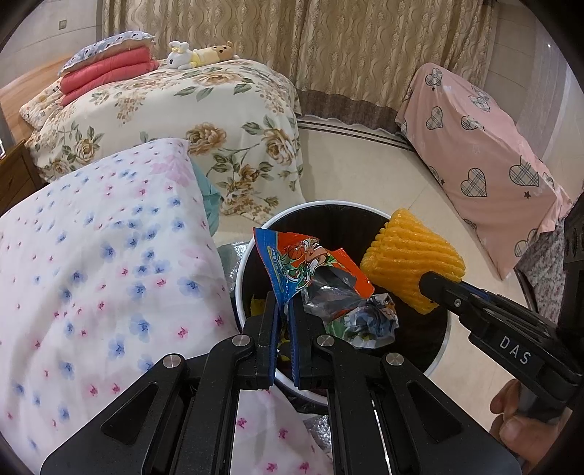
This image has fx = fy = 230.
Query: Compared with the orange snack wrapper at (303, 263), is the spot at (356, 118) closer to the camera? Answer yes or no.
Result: no
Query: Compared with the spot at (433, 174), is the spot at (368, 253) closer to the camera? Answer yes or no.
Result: yes
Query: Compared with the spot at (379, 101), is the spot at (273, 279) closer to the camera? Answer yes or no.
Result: yes
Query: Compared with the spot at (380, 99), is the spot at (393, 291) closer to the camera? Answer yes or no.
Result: yes
